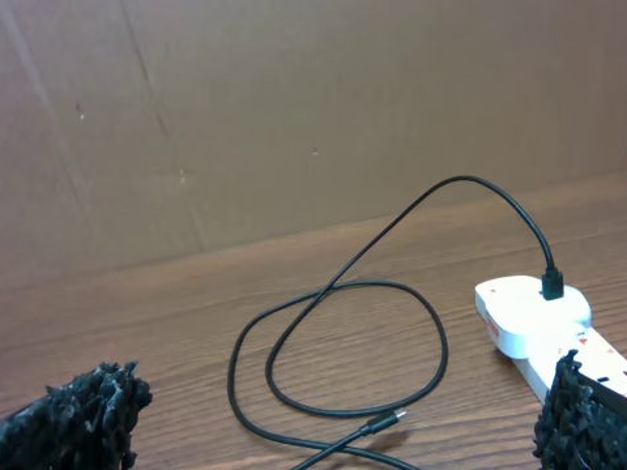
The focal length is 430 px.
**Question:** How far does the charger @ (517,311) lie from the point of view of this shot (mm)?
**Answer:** 303 mm

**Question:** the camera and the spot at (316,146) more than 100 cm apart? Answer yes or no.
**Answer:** no

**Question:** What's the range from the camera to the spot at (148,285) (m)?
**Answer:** 0.585 m

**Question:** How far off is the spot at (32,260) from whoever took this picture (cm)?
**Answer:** 65.8 cm

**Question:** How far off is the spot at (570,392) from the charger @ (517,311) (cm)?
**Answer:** 24.3 cm

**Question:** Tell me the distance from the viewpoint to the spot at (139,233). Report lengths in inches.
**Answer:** 25.3 in

